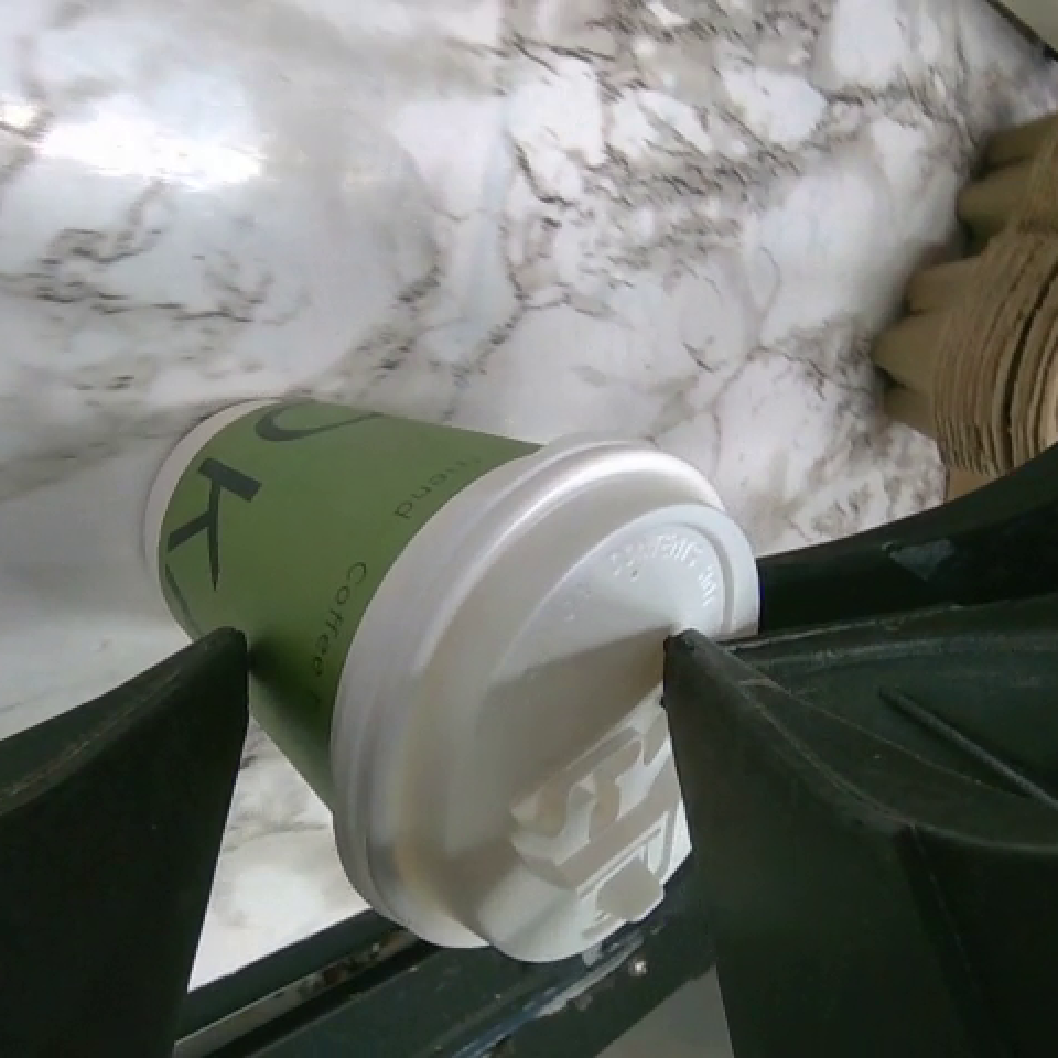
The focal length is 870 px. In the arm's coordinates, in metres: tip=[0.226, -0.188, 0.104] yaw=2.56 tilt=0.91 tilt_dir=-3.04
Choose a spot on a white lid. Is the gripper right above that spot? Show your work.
White lid: at (510, 803)
Spot straight below the gripper: (456, 648)
Error right in the picture ≈ -0.016 m, after correcting for the viewing angle (in raw pixels, the point is right of the landing spot)
Error up in the picture ≈ -0.009 m
Picture right, in the arm's axes = (cos(yaw), sin(yaw)) = (cos(2.56), sin(2.56)) = (-0.836, 0.549)
Picture up, in the arm's axes = (-sin(yaw), cos(yaw)) = (-0.549, -0.836)
Move = error right × picture right + error up × picture up = -0.016 × (-0.836, 0.549) + (-0.009) × (-0.549, -0.836) = (0.018, -0.001) m
Goal = tip + move = (0.226, -0.188) + (0.018, -0.001) = (0.244, -0.189) m
Length of the move = √(0.018² + (-0.001)²) = 0.018 m
Lined up (within 0.02 m)? 0.018 < 0.02, so yes
